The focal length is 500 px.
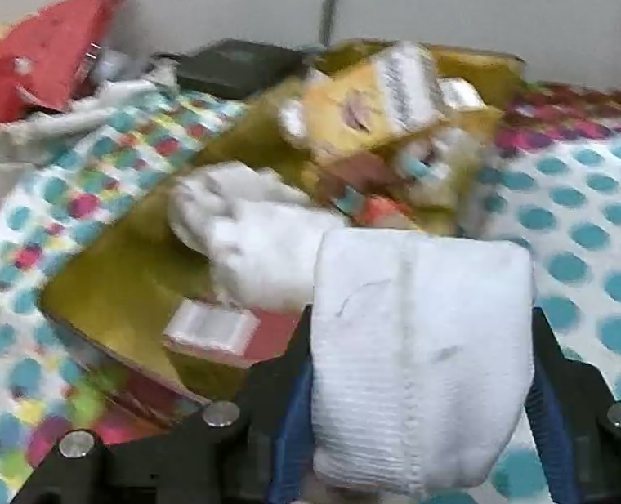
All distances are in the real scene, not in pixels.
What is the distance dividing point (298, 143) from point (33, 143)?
266mm

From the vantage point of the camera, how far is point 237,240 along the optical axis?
21.9 centimetres

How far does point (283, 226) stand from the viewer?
225mm

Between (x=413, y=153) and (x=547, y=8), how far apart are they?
26.0cm

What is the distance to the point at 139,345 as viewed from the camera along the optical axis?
0.791 feet

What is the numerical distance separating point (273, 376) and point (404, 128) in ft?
0.700

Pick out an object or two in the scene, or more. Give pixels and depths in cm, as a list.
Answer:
- white rolled sock [423, 354]: 9.5 cm
- gold box [130, 290]: 25.1 cm

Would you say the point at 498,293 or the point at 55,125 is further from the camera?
the point at 55,125

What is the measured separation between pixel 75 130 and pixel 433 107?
0.336 metres

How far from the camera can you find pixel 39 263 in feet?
1.007

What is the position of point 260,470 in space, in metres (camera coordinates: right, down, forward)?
(-0.009, 0.034, 0.072)

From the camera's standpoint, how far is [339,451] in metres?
0.099

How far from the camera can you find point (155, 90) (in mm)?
478

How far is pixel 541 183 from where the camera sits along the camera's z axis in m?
0.308

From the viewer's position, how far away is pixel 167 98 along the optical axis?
477 millimetres

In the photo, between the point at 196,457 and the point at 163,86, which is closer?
the point at 196,457

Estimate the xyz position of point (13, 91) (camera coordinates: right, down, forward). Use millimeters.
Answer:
(-281, -130, 386)

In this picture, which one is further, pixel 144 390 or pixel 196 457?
pixel 144 390
